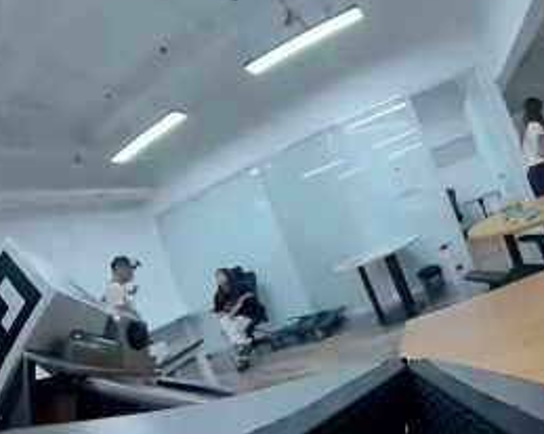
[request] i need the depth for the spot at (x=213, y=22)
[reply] 3.21 m
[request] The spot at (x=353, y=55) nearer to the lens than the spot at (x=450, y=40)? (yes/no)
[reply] no
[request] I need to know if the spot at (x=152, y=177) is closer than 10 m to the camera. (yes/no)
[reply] yes
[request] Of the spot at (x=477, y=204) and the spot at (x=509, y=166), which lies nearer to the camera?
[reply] the spot at (x=509, y=166)
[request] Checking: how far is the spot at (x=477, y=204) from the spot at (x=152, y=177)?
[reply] 4.70 m
